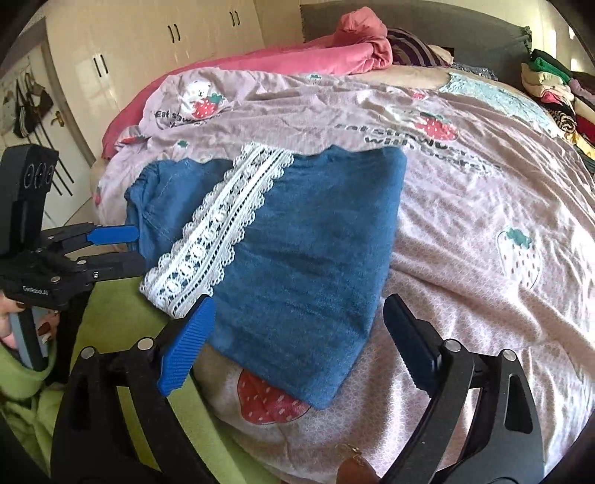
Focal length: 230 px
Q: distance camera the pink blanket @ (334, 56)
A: 27in
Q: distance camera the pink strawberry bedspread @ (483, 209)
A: 7in
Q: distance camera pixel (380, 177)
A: 7in
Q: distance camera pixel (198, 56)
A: 66in
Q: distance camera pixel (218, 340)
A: 6in
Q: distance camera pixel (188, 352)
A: 3in
